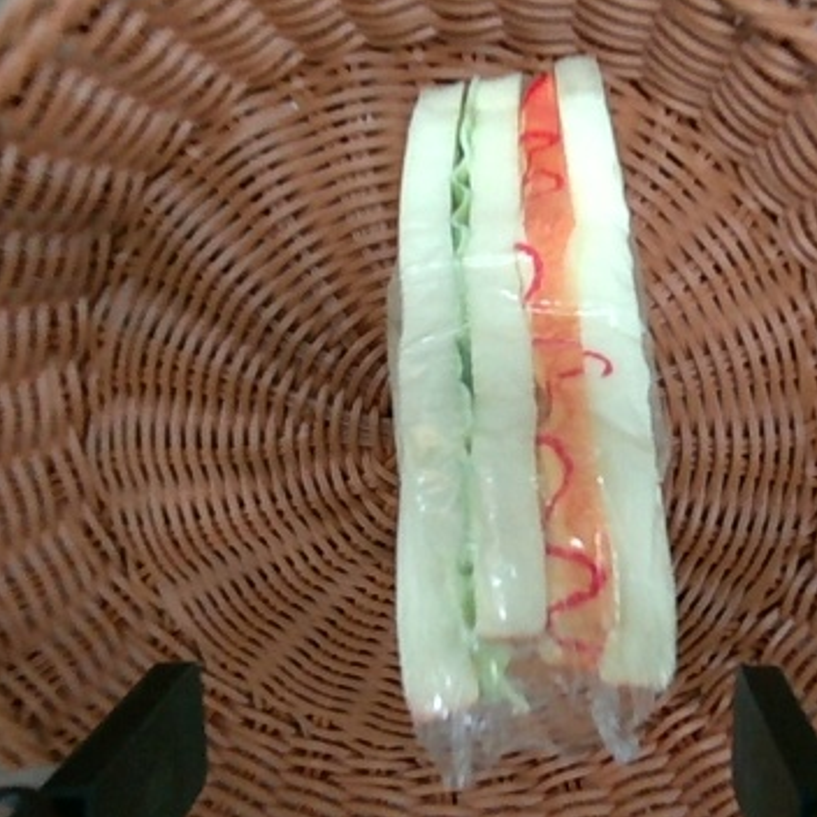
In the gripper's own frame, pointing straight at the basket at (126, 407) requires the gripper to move up.
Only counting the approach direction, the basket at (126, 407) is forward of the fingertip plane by 10.6 centimeters.
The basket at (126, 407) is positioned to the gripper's left.
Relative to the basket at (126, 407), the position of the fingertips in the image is lower.
